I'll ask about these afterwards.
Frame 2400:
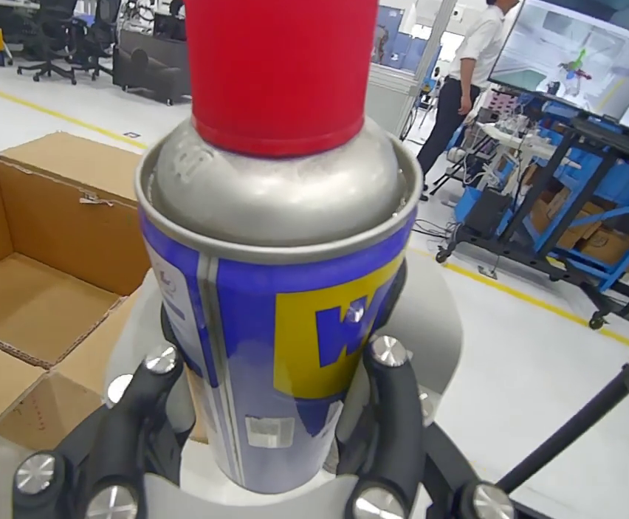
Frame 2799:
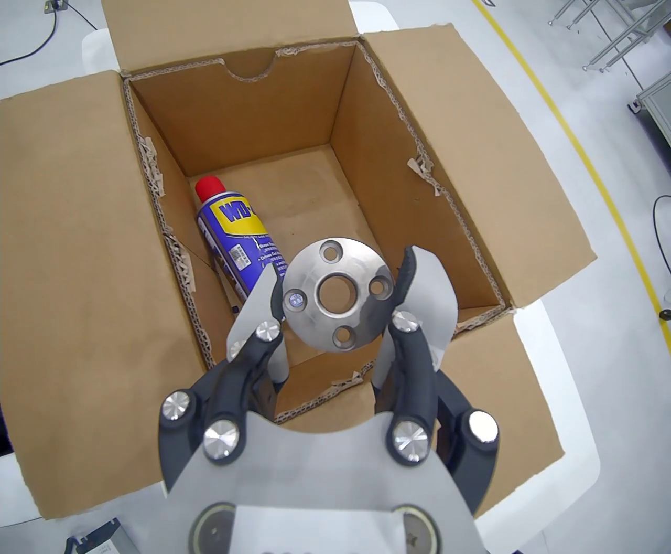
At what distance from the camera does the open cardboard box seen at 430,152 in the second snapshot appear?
That's 0.22 meters.
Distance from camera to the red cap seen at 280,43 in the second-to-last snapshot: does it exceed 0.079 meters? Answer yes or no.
No
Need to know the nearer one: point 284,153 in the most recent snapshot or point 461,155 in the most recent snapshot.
Point 461,155 in the most recent snapshot, I think.
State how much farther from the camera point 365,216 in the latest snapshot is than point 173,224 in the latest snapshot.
0.17 meters farther.
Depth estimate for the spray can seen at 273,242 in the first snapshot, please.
Roughly 0.07 meters.
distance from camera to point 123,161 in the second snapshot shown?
Its depth is about 0.17 meters.
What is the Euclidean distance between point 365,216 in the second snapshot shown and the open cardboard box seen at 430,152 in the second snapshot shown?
Looks like 0.15 meters.
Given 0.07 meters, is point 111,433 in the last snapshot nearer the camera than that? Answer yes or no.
No
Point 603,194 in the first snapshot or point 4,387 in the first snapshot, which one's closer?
That's point 4,387 in the first snapshot.
